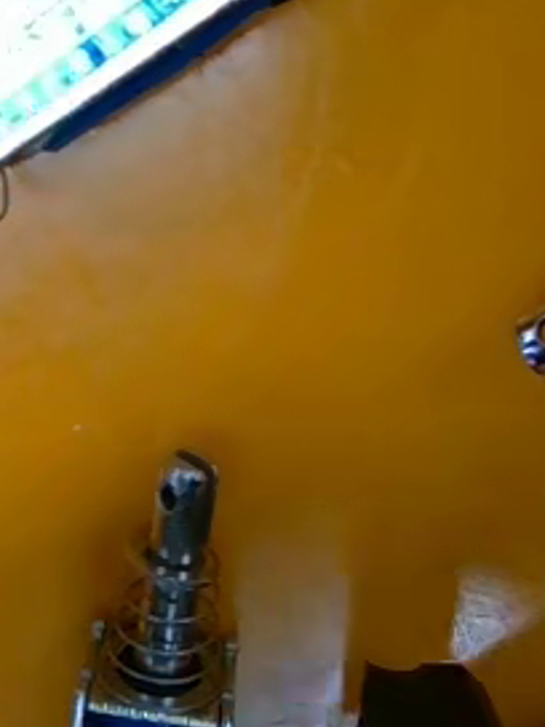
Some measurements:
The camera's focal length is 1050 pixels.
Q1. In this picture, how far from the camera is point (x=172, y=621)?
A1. 105 mm

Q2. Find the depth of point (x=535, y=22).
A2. 90 mm

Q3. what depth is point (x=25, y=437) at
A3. 106 mm

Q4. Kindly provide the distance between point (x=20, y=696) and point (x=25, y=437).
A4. 31 mm

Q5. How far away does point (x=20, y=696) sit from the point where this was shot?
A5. 117 mm

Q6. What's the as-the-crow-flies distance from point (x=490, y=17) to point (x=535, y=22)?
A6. 4 mm

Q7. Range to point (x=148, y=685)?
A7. 105 mm

